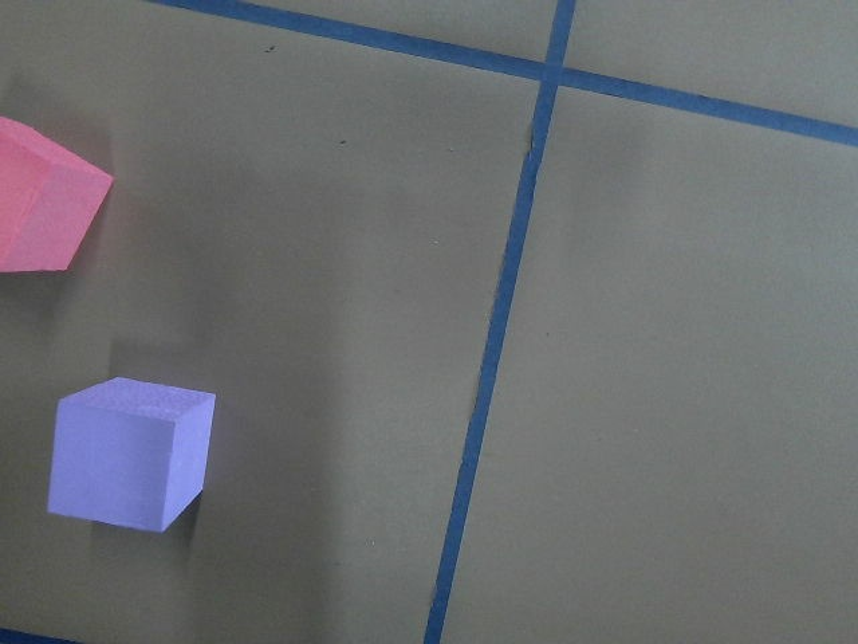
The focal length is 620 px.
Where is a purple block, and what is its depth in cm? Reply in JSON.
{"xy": [128, 452], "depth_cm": 31.3}
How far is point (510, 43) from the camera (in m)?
0.349
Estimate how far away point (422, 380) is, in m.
0.370
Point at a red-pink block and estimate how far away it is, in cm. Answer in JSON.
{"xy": [40, 195], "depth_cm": 30.3}
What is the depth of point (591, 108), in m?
0.353
